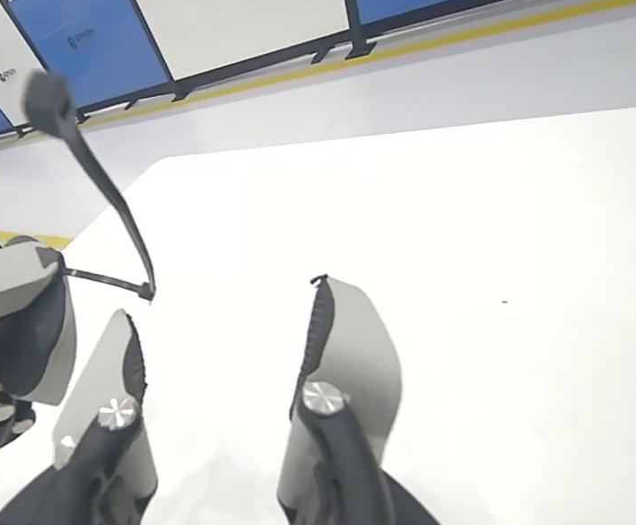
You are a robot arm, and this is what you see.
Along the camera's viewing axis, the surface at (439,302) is 31.2 cm out.
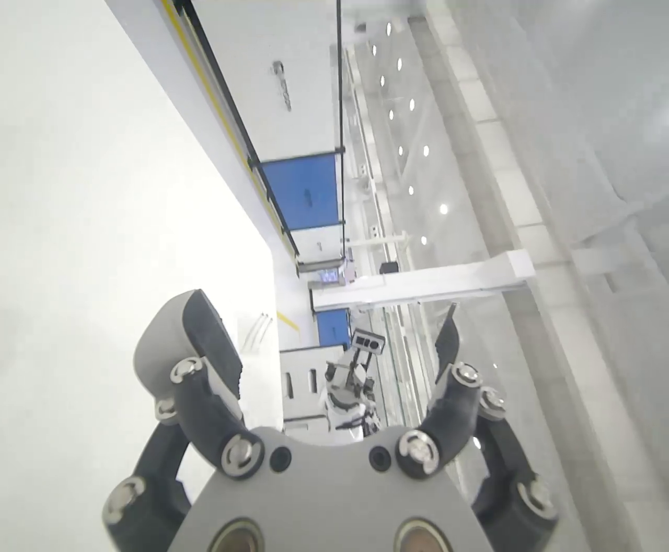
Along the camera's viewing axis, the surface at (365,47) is 525.6 cm out.
